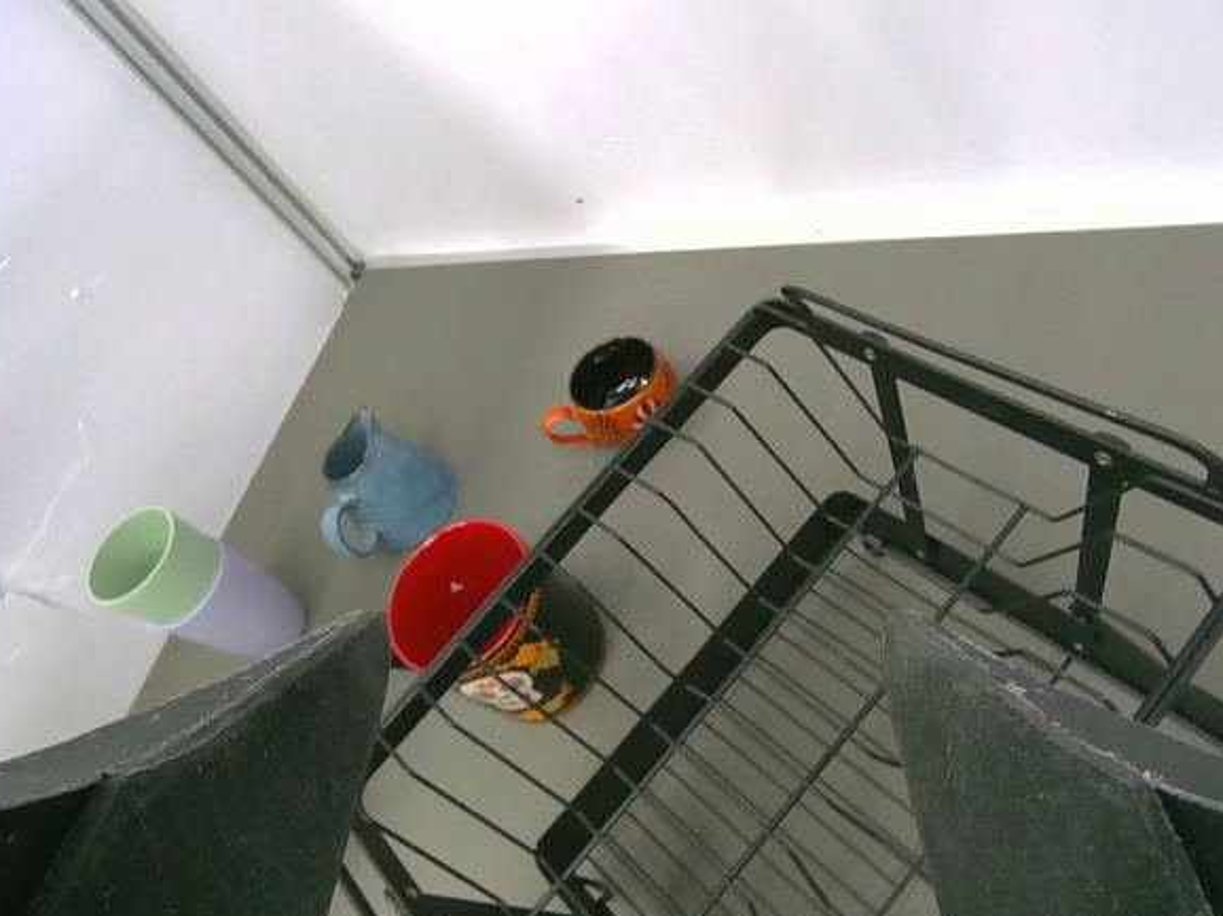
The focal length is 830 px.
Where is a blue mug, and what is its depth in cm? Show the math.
Position in the image: (392, 487)
Edge pixels: (341, 553), (414, 444)
Span in pixels = sqrt((414 - 341)**2 + (553 - 444)**2) = 131 px
Real span ~ 10.7 cm
Depth = focal length * real span / span in pixels = 830 * 10.7 / 131 = 67.8 cm
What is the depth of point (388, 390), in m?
0.814
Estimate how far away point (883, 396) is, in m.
0.351
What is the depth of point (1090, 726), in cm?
9.2
